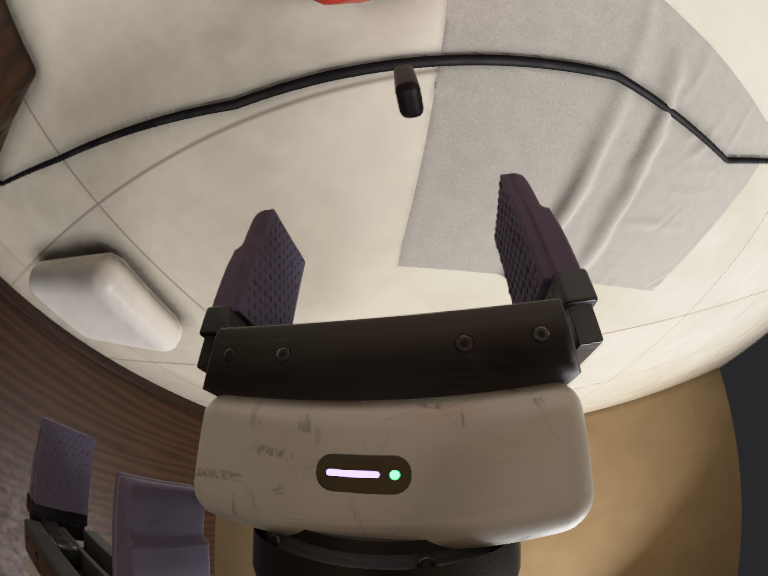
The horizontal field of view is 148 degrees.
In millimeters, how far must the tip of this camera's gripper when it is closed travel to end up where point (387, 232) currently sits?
230

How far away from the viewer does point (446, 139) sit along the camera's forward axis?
25.0 cm

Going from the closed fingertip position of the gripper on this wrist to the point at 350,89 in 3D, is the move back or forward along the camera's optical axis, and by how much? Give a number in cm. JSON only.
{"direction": "forward", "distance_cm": 8.4}

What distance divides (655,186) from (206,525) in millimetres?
2464

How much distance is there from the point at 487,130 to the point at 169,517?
13.08 inches

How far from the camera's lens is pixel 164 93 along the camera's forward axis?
18.8cm

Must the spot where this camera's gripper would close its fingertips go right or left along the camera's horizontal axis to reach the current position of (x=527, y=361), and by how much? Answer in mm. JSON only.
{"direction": "right", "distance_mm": 28}

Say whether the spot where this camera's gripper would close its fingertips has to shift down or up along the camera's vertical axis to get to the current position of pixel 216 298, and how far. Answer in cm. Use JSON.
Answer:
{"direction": "down", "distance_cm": 3.3}

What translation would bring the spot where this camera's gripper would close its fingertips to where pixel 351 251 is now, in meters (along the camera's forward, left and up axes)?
(0.256, 0.045, 0.018)

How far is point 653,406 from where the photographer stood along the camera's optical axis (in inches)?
63.64

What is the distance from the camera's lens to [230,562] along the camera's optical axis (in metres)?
1.569

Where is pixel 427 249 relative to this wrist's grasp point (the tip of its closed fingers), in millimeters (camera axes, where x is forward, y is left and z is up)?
(249, -53, 20)

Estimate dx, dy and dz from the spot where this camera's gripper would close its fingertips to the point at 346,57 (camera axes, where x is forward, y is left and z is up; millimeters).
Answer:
(60, 32, 155)

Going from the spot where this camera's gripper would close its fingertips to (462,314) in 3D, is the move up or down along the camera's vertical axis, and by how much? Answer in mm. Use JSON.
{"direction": "down", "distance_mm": 35}

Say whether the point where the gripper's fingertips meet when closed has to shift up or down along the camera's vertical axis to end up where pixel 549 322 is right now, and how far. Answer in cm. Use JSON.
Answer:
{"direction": "down", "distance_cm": 3.7}

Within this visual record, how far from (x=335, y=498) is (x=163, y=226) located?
43.4cm

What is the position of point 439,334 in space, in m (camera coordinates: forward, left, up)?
(0.065, -0.012, -0.010)

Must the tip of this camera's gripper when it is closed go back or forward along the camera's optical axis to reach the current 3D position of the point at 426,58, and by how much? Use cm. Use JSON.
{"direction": "forward", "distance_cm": 5.4}

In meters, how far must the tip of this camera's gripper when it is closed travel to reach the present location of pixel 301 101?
0.178

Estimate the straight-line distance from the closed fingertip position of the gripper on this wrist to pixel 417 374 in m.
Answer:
0.083
